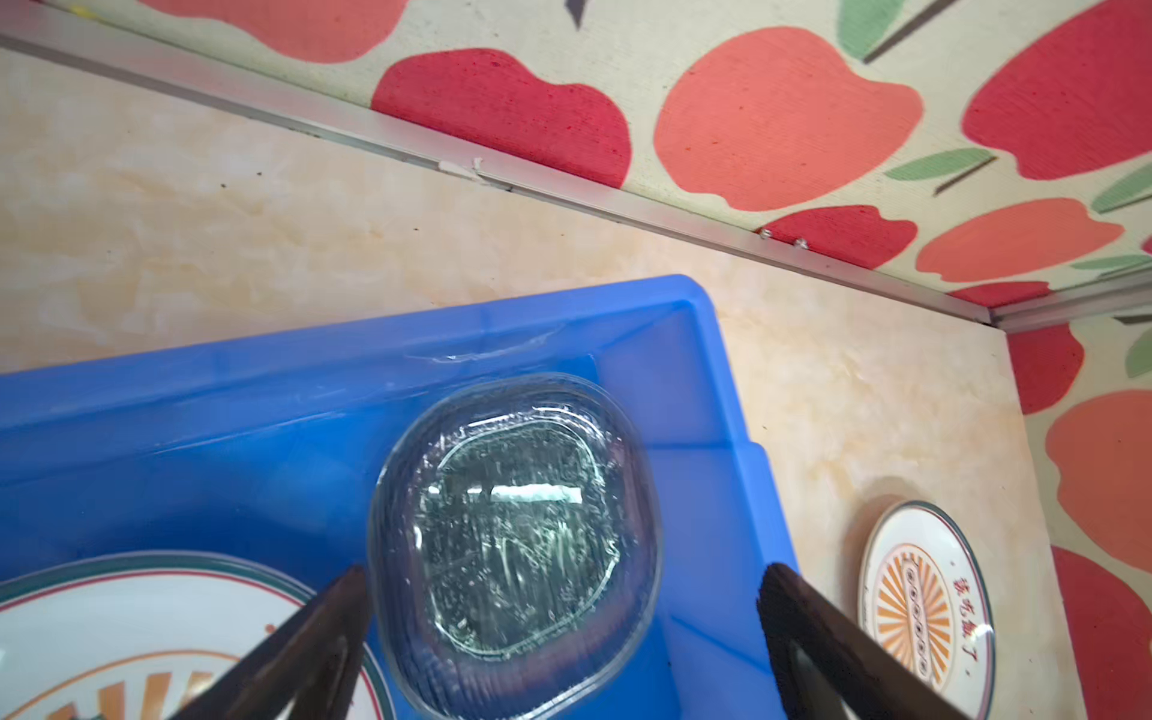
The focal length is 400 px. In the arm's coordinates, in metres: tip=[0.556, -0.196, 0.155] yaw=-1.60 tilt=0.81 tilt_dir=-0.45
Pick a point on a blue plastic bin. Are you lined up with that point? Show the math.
Blue plastic bin: at (222, 446)
Spot straight below the gripper: (469, 522)
Error right in the picture ≈ -0.107 m
Error up in the picture ≈ 0.033 m
Picture right, in the arm's axes = (cos(yaw), sin(yaw)) = (cos(-1.60), sin(-1.60)) = (-0.029, -1.000)
Picture up, in the arm's axes = (-sin(yaw), cos(yaw)) = (1.000, -0.029)
Move = error right × picture right + error up × picture up = -0.107 × (-0.029, -1.000) + 0.033 × (1.000, -0.029) = (0.036, 0.106) m
Goal = tip + move = (0.556, -0.196) + (0.036, 0.106) = (0.592, -0.090) m
Distance to move = √(0.036² + 0.106²) = 0.112 m
Lined up (within 0.02 m)? 0.112 ≥ 0.02, so no
